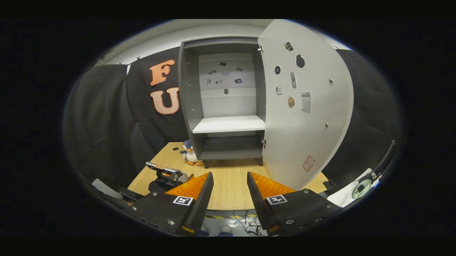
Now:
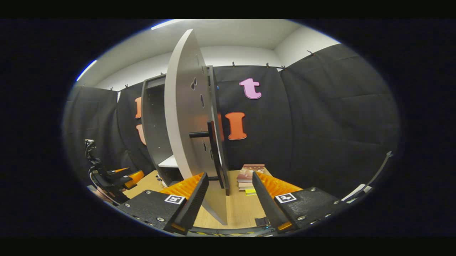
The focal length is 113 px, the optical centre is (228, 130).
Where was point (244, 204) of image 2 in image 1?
hidden
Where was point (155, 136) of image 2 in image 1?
[189, 96]
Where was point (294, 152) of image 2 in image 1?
hidden
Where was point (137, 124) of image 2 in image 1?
[152, 92]
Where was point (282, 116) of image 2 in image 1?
hidden
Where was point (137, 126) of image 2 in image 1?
[152, 94]
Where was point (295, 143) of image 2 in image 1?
hidden
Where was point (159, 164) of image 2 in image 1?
[193, 130]
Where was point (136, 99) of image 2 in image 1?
[151, 68]
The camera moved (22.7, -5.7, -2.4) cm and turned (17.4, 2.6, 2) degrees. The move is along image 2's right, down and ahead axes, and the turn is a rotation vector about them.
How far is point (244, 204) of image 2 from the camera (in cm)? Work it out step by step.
Same point in image 1: hidden, so can't triangulate
Estimated depth ≈ 52.8 cm
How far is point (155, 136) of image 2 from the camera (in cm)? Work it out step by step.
Same point in image 1: (189, 96)
Lens distortion: too large to triangulate
Estimated depth ≈ 61.1 cm
